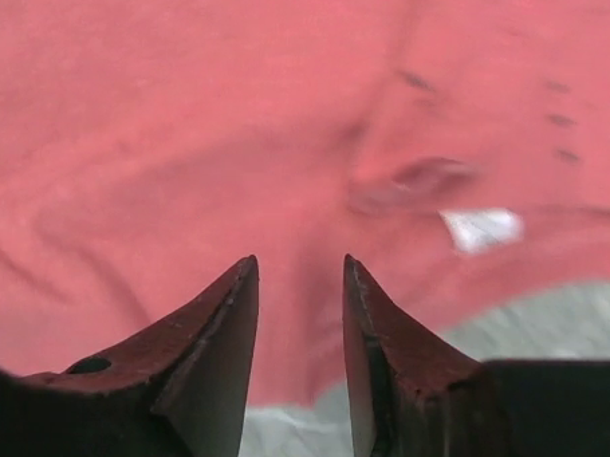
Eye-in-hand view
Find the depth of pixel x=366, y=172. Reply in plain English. About 0.198 m from the camera.
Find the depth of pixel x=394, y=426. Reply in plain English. About 0.048 m from the camera.
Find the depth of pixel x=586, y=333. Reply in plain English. About 0.229 m from the camera.
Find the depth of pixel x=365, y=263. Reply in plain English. About 0.210 m from the camera.
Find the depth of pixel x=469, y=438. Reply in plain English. About 0.034 m from the camera.
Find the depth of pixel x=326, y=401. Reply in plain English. About 0.228 m from the camera.
